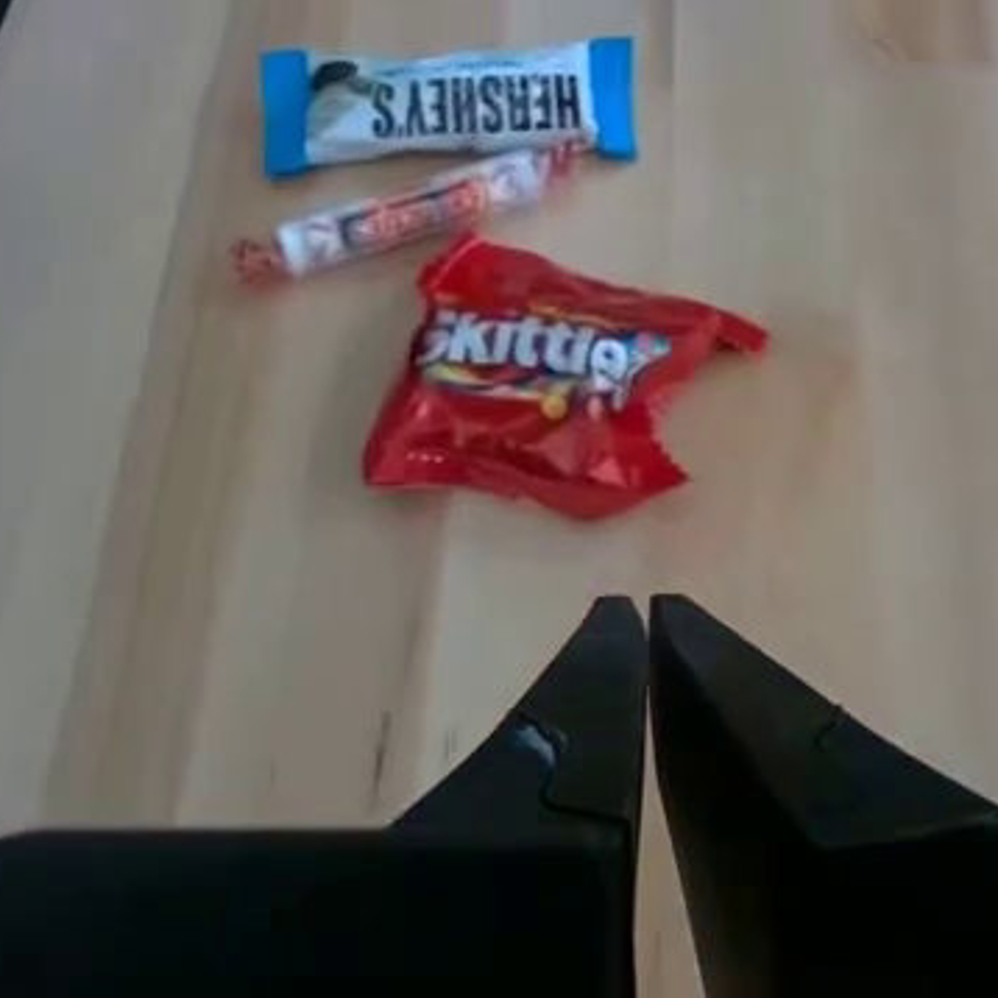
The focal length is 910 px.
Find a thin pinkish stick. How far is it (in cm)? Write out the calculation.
Position in the image: (402, 218)
Edge pixels: (235, 267), (573, 163)
Size in the image = √((573 − 235)² + (267 − 163)²) = 354 px
Real size ≈ 8.4 cm
Distance from the camera = focal length × real size ÷ size in the image = 910 × 8.4 ÷ 354 = 21.6 cm
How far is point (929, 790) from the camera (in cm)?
6.2
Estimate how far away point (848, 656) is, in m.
0.178
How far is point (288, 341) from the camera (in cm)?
20.8
